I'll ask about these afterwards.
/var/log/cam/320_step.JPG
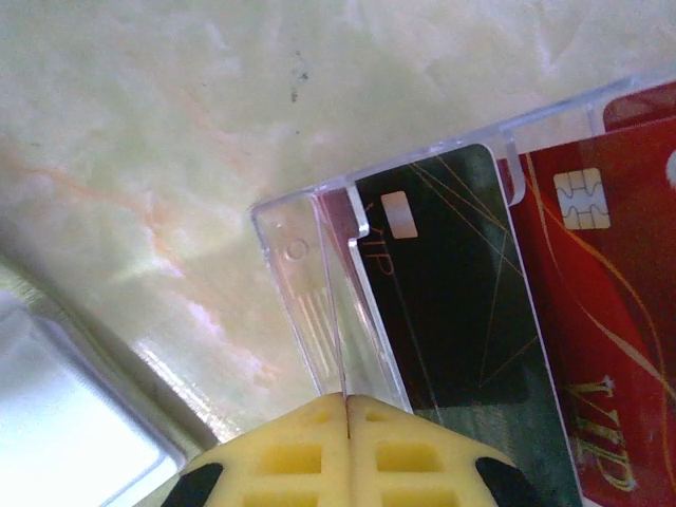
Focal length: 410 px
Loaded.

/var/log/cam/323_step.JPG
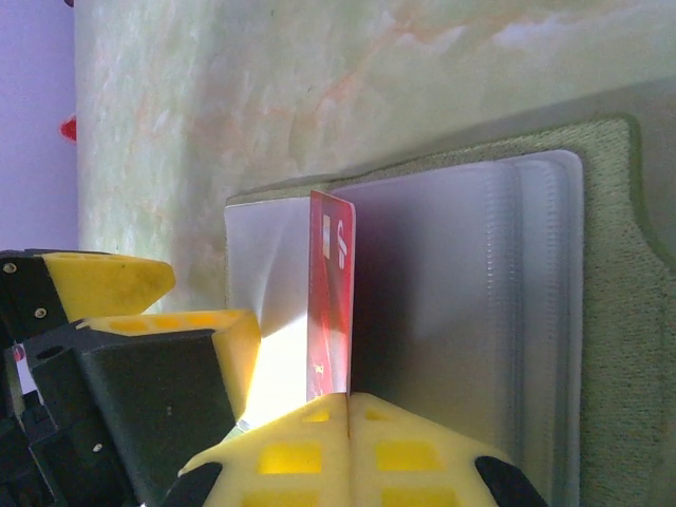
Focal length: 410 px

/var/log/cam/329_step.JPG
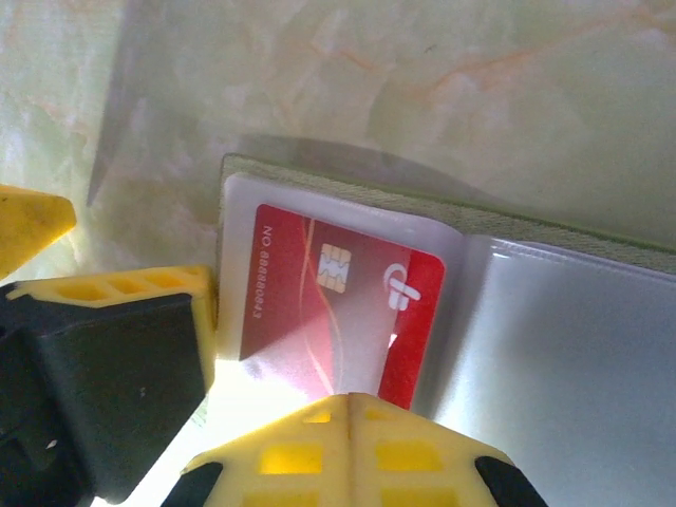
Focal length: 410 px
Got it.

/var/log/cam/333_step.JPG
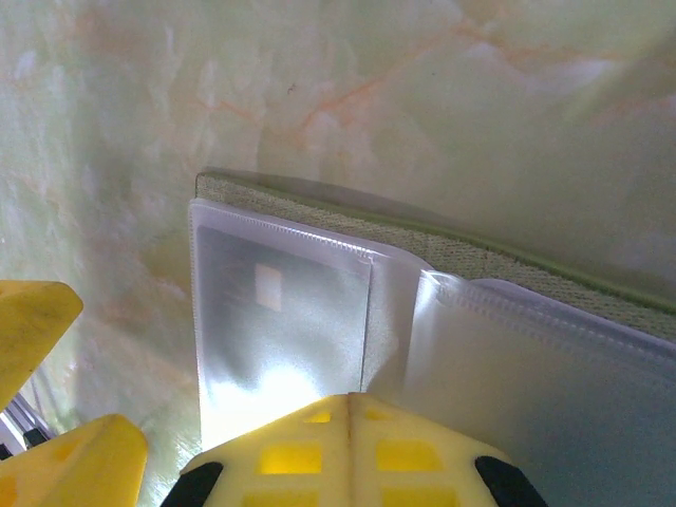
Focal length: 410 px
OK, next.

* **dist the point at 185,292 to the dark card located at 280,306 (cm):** 5.2
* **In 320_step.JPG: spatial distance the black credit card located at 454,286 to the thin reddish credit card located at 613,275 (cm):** 2.9
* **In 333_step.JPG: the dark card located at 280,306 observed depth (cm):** 10.9
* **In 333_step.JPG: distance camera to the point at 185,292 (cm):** 14.5
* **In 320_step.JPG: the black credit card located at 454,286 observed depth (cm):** 8.8
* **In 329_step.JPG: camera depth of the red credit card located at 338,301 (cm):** 10.9
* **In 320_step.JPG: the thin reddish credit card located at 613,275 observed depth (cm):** 7.3
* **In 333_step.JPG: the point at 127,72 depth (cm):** 13.1
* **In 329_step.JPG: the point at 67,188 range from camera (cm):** 20.0
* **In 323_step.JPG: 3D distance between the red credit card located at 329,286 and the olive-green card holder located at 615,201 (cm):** 6.4
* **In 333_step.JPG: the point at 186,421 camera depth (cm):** 17.3
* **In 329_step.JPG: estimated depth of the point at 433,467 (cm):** 6.8
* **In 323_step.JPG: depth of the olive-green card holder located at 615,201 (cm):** 7.7
